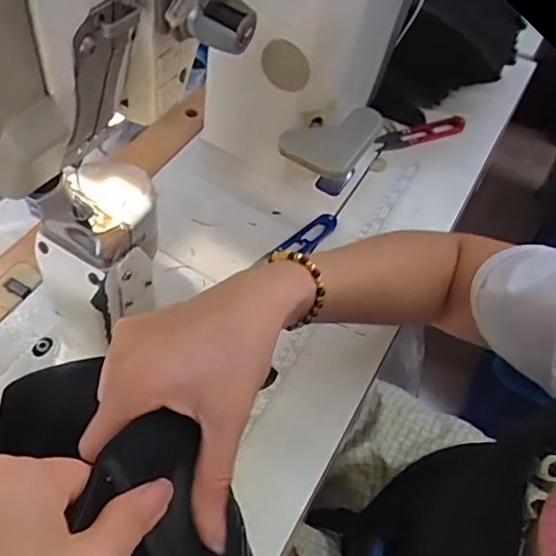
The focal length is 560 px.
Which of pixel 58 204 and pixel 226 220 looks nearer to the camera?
pixel 58 204

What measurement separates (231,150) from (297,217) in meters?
0.106

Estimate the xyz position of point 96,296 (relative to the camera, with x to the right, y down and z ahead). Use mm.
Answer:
(-111, 11, 341)

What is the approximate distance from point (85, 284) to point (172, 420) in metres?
0.127

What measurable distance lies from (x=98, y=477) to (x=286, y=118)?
390 mm

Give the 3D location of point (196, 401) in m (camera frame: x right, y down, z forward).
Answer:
(-0.037, 0.057, 0.255)

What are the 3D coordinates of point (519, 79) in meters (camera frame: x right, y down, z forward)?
(0.273, -0.225, 0.631)

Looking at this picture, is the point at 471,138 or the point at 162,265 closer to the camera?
the point at 162,265

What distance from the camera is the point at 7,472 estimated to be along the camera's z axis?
0.185m

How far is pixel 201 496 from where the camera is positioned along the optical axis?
249mm

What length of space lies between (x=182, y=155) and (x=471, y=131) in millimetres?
328

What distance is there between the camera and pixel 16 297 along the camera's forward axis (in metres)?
0.483

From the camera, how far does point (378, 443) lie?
60.1cm

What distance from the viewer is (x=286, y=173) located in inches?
22.78

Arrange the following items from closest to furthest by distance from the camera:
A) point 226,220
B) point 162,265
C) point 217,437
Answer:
point 217,437, point 162,265, point 226,220

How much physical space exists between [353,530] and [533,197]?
46.58 inches

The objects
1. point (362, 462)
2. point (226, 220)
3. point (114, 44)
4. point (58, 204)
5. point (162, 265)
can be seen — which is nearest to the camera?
point (114, 44)

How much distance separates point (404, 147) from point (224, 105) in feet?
0.697

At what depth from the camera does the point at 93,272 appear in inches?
13.00

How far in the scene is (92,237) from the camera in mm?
321

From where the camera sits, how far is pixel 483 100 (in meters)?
0.635

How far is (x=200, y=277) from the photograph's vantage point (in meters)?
0.507

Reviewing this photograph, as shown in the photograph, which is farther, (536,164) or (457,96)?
(536,164)
